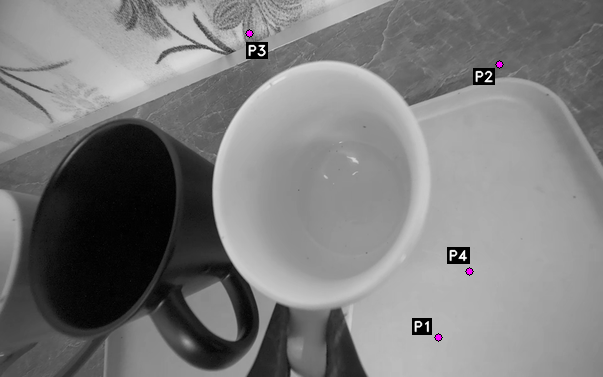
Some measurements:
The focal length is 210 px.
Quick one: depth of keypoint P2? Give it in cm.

Maybe 16.3 centimeters.

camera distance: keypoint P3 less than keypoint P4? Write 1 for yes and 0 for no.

0

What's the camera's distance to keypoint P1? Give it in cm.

Looks like 13.6 centimeters.

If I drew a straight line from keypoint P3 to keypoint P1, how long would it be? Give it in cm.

The distance is about 32.8 centimeters.

